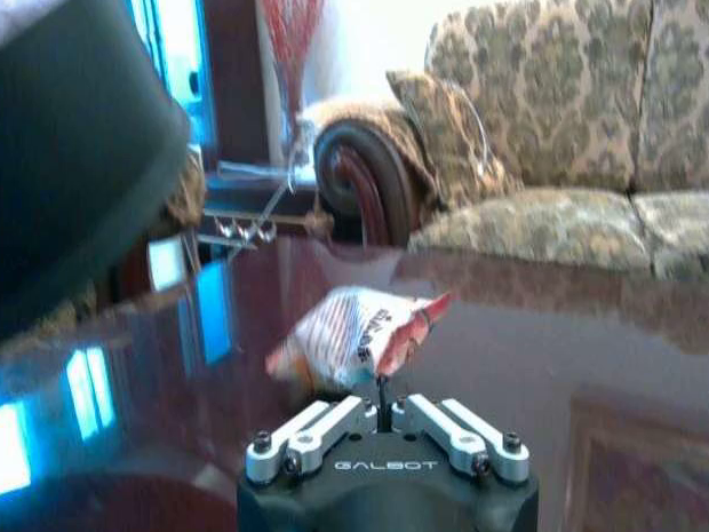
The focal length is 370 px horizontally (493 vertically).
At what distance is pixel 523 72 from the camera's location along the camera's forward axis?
4.315ft

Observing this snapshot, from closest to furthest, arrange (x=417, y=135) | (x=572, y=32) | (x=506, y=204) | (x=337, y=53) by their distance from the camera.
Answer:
(x=506, y=204) < (x=417, y=135) < (x=572, y=32) < (x=337, y=53)

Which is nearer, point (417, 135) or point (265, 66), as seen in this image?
point (417, 135)

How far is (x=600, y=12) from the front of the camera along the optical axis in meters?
1.215

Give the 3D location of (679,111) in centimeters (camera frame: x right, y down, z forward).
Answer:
(97.4, -34.6, 110.6)

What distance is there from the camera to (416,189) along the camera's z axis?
1.034 metres

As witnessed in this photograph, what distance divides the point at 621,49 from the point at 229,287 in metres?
1.350

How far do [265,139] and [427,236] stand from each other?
168.4cm

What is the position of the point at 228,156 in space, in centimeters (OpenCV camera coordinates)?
(-72.6, -47.2, 213.1)

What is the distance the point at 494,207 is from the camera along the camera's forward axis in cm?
97.8

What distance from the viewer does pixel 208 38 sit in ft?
6.467

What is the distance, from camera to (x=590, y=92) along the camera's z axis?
1.218m

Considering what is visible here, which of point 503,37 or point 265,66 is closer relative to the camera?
point 503,37

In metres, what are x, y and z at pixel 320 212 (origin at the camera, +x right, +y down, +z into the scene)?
(-0.107, -0.127, 1.182)

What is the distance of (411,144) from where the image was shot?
1064mm

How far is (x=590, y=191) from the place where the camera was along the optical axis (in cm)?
117.3

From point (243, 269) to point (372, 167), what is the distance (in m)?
0.576

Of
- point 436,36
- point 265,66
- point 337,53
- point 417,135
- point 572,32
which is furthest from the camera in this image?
point 265,66

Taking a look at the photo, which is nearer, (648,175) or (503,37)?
(648,175)

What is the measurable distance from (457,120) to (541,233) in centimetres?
40.5

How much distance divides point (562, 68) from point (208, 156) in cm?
170.6

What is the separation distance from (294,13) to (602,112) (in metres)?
1.514

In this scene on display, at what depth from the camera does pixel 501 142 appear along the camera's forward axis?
52.78 inches
